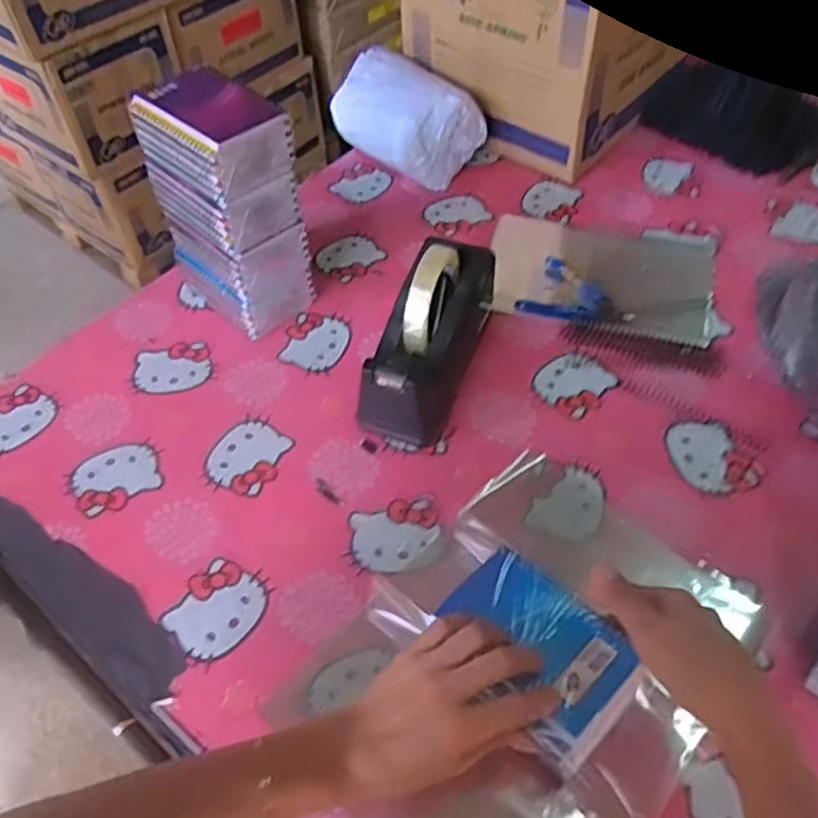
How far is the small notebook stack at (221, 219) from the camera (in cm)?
74.1
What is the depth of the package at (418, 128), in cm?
95.4
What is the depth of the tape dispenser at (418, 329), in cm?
69.8
